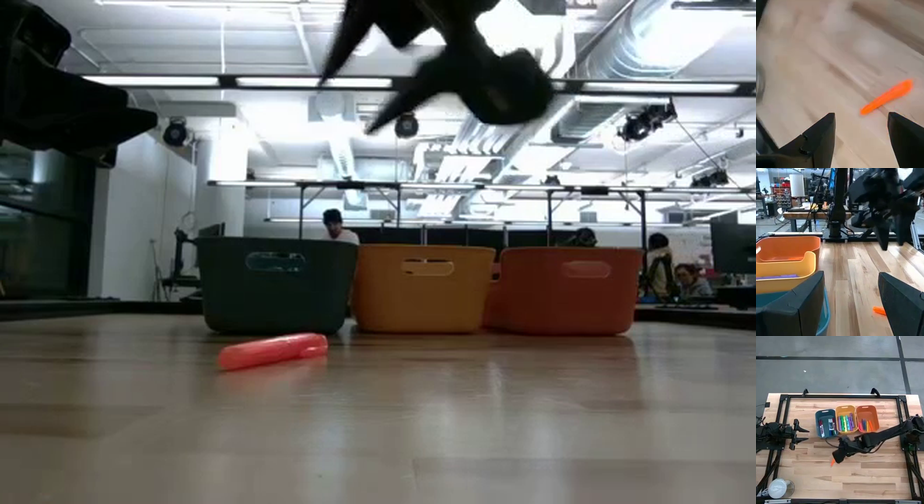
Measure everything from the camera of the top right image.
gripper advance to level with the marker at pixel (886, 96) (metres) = 0.125
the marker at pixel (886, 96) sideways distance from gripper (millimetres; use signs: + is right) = 48
